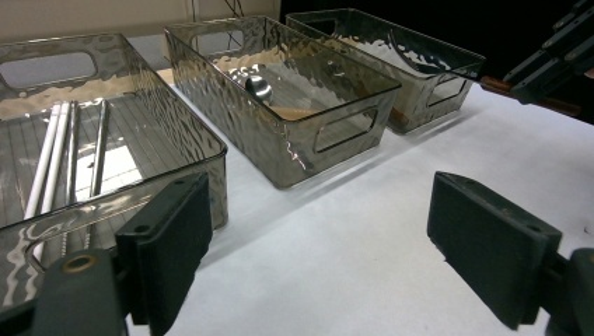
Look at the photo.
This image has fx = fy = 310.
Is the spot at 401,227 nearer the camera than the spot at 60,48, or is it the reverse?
the spot at 401,227
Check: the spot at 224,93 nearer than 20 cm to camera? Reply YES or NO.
NO
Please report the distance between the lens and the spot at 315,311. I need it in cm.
20.3 cm
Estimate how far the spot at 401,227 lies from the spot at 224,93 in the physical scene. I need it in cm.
21.0 cm
